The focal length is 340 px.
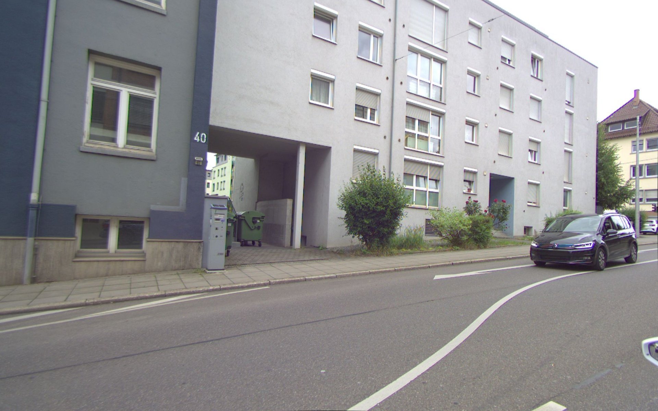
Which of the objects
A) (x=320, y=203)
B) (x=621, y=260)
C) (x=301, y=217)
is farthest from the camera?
(x=301, y=217)

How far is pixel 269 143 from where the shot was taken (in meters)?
15.5

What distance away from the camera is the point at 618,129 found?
41567mm

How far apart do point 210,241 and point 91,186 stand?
9.85ft

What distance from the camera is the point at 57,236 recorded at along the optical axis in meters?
7.57

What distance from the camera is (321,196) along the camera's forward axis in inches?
583

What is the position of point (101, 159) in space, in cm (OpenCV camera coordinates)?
(-558, -113, 820)

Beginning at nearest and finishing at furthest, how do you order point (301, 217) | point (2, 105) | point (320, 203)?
point (2, 105), point (320, 203), point (301, 217)

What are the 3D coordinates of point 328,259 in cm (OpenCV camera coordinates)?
(-8, 157, 1065)

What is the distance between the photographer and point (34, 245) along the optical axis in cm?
740

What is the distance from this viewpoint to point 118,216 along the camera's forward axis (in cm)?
862

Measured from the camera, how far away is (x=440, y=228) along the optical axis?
14.7 metres

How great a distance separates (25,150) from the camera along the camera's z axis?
24.3 feet

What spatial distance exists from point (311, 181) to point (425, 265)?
7.08 meters

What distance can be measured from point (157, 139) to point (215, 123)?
351 cm

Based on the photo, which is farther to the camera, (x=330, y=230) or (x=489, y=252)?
(x=330, y=230)

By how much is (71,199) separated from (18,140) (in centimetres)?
150

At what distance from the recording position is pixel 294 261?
1015 centimetres

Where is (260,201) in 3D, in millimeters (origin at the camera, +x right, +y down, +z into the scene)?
(-3651, -296, 17455)

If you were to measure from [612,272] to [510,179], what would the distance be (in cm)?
1372

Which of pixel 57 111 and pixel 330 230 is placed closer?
pixel 57 111

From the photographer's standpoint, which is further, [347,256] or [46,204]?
[347,256]

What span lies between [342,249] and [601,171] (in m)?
26.0
